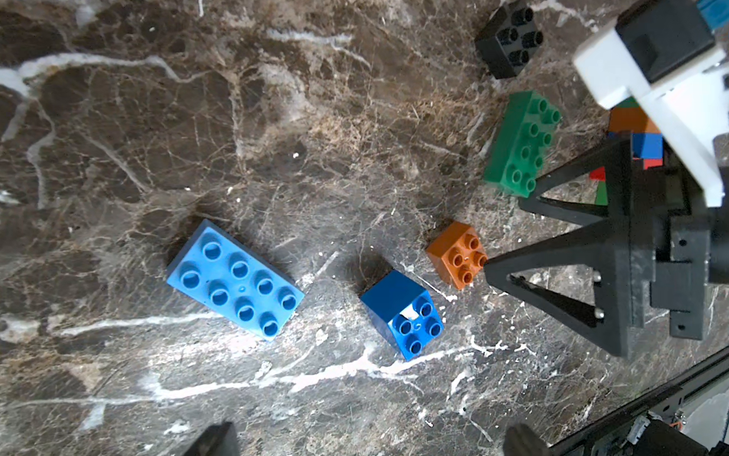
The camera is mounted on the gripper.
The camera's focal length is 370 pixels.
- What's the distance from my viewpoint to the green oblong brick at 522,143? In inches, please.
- 10 inches
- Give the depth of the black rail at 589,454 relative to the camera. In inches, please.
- 17 inches
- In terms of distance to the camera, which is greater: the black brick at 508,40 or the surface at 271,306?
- the black brick at 508,40
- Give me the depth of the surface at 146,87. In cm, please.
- 18 centimetres
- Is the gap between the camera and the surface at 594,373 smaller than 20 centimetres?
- no
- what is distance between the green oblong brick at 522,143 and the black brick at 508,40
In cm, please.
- 6 centimetres
